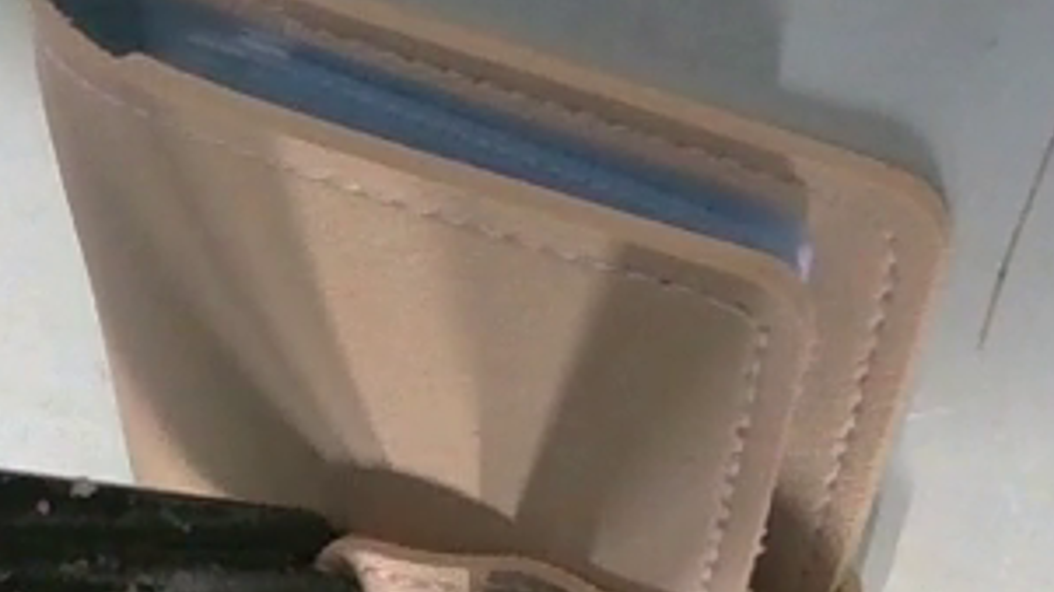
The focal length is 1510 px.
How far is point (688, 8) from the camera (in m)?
0.11
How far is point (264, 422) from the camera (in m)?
0.14
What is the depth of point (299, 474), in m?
0.14
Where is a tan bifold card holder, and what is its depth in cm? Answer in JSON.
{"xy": [516, 299], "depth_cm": 12.0}
